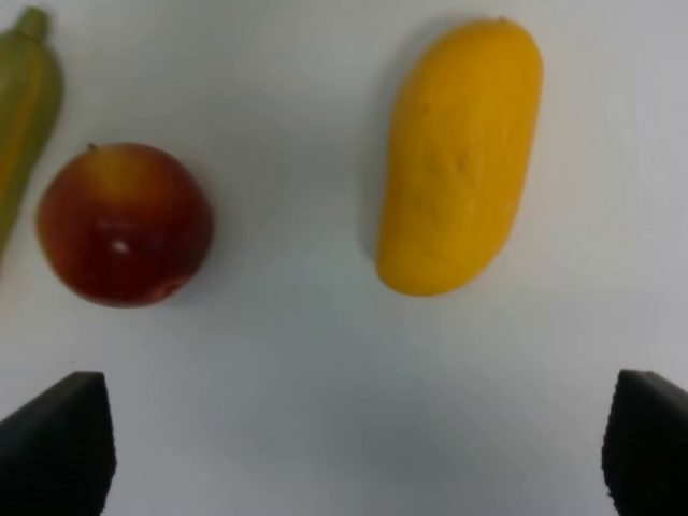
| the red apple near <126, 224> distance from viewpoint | 10.4 inches. |
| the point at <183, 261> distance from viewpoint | 11.2 inches. |
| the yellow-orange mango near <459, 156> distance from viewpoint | 10.0 inches. |
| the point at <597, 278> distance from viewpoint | 11.5 inches. |
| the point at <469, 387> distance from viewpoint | 12.4 inches. |
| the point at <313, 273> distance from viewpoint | 13.3 inches. |
